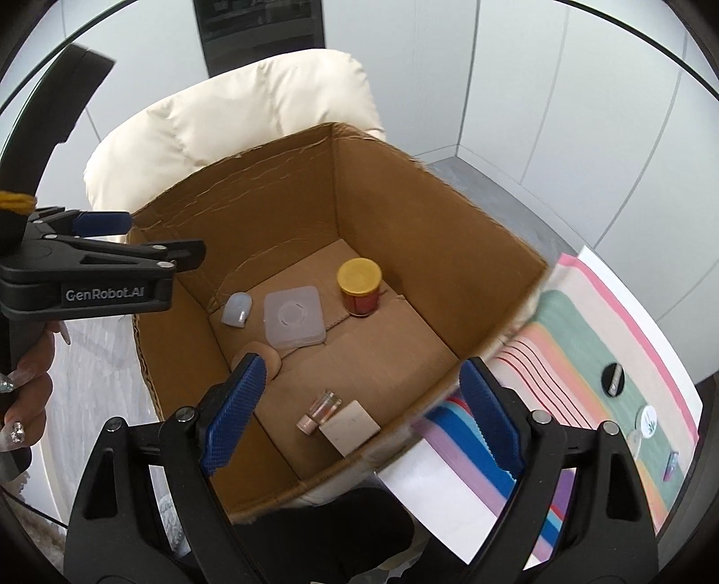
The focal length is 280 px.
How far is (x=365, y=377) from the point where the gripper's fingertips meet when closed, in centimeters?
22.4

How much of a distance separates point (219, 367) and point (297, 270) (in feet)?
0.657

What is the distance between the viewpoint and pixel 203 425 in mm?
64

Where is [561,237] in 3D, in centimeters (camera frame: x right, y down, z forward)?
(92.8, -21.3, 103.0)

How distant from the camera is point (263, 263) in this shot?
1.332ft

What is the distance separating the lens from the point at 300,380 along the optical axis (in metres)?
0.333

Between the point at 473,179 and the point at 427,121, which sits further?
the point at 473,179

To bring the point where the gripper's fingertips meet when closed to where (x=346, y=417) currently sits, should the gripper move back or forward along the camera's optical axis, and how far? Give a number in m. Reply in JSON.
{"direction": "forward", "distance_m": 0.135}

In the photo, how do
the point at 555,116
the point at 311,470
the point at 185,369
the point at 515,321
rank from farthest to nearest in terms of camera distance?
the point at 555,116 > the point at 311,470 > the point at 185,369 > the point at 515,321

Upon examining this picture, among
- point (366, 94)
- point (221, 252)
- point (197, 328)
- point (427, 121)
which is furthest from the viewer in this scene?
point (427, 121)

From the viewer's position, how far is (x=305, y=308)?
36.4 centimetres

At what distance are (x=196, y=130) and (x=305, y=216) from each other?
0.230 metres

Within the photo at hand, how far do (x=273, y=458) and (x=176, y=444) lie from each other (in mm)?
247

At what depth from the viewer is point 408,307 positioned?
39.1cm

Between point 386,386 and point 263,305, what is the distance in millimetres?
214

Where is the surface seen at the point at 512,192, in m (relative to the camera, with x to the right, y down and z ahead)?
(0.749, -0.455, 1.176)

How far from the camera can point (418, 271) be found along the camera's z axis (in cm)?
33.2

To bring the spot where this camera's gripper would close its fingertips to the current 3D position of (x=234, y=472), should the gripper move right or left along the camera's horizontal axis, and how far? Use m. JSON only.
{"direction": "left", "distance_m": 0.091}

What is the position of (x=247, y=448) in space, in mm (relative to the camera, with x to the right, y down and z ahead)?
(-104, 151, 207)

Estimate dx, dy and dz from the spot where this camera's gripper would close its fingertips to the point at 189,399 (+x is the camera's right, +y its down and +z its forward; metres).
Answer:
(-0.130, 0.050, 0.038)

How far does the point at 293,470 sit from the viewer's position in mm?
269

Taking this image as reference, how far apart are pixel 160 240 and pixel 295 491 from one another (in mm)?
297

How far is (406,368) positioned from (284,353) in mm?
163

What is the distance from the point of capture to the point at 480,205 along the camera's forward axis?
1143 mm

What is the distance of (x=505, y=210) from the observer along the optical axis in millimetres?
1125
